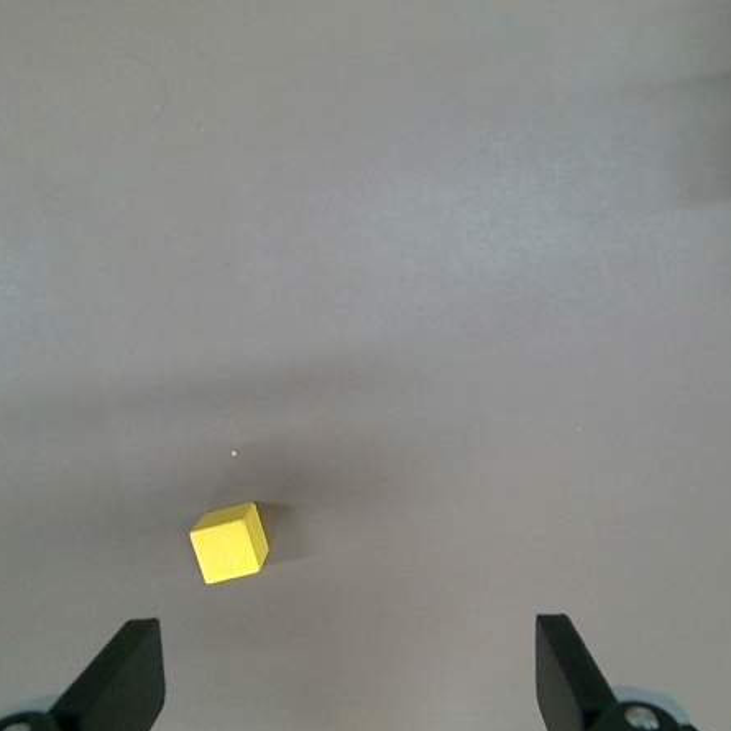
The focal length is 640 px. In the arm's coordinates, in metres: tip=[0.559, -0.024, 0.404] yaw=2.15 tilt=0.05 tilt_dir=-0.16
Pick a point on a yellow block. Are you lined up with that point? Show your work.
Yellow block: pixel (229, 541)
Where the gripper would land: (389, 395)
Offset right in the picture ≈ -0.135 m
Offset up in the picture ≈ -0.113 m
Picture right, in the arm's axes = (cos(yaw), sin(yaw)) = (cos(2.15), sin(2.15)) = (-0.547, 0.837)
Picture up, in the arm's axes = (-sin(yaw), cos(yaw)) = (-0.837, -0.547)
Move = offset right × picture right + offset up × picture up = -0.135 × (-0.547, 0.837) + (-0.113) × (-0.837, -0.547) = (0.168, -0.051) m
Target = tip + move = (0.559, -0.024) + (0.168, -0.051) = (0.727, -0.075) m
Distance to move = √(0.168² + (-0.051)²) = 0.176 m
Lined up (within 0.02 m)? 0.176 ≥ 0.02, so no
